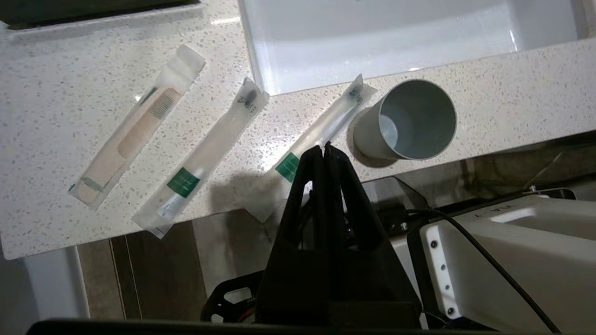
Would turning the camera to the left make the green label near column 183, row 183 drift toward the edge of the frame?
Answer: no
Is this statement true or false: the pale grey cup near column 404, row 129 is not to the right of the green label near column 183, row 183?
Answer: false
